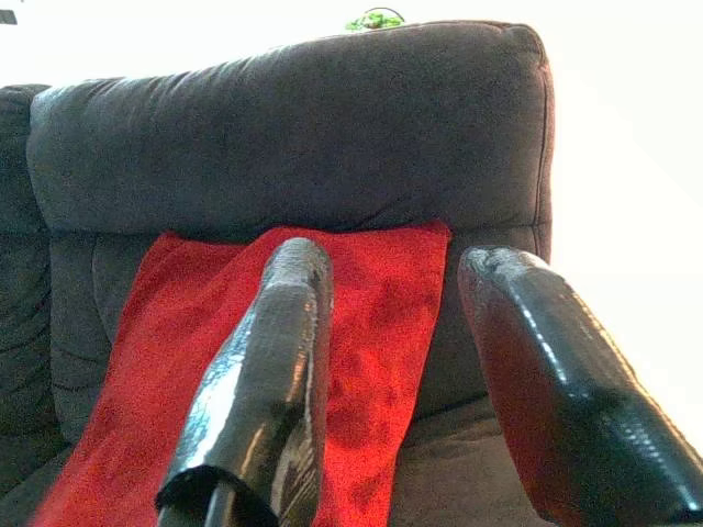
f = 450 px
How do pixel (x=2, y=186) and pixel (x=521, y=123) compare, which is closer to the camera?
(1) pixel (x=2, y=186)
(2) pixel (x=521, y=123)

(2) pixel (x=521, y=123)

How far away does pixel (x=164, y=418) sit from the point where this was shot?
(1) 26.1 centimetres
(2) 39.1 centimetres
(3) 17.5 centimetres
(4) 11.7 centimetres

(2) 39.1 centimetres

If I'm looking through this camera, how far away is pixel (x=432, y=253)?
(1) 66.8 centimetres
(2) 18.7 centimetres
(3) 28.6 centimetres
(4) 43.7 centimetres

(4) 43.7 centimetres

Tell me the distance from the viewpoint to pixel (x=335, y=479).
(1) 34.3 centimetres
(2) 4.9 centimetres
(3) 17.9 centimetres
(4) 9.4 centimetres

(1) 34.3 centimetres

Roughly how far is pixel (x=335, y=479) from pixel (x=424, y=71) in the actual scene?
(1) 20.1 centimetres
(2) 37.5 centimetres

(2) 37.5 centimetres

